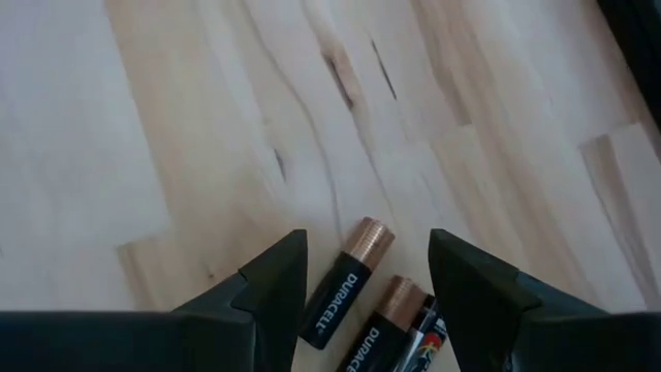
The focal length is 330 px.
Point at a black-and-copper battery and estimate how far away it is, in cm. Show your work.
Position in the image: (338, 289)
Edge pixels: (306, 340), (381, 223)
Size in pixels = √((381 − 306)² + (340 − 223)²) = 139 px
Physical size ≈ 5.0 cm
Depth = focal length × physical size ÷ size in pixels = 330 × 5.0 ÷ 139 = 11.9 cm
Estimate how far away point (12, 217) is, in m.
0.11
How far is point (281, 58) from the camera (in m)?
0.14
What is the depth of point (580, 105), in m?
0.16
